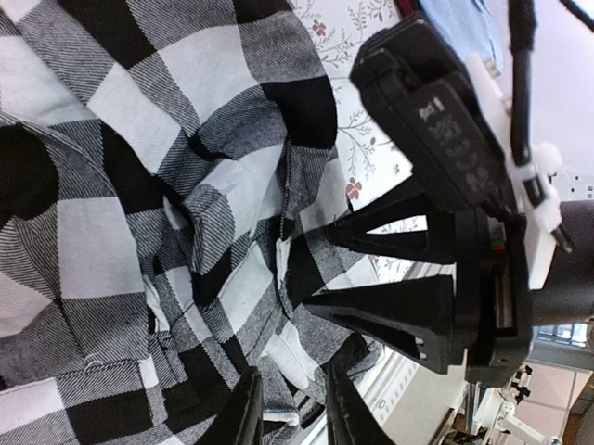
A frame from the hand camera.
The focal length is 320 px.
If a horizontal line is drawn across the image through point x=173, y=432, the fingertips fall above it.
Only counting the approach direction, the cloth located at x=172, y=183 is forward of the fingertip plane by 2.1 in.
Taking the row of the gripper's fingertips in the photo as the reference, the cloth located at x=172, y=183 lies above it.
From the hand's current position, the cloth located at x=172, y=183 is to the left.
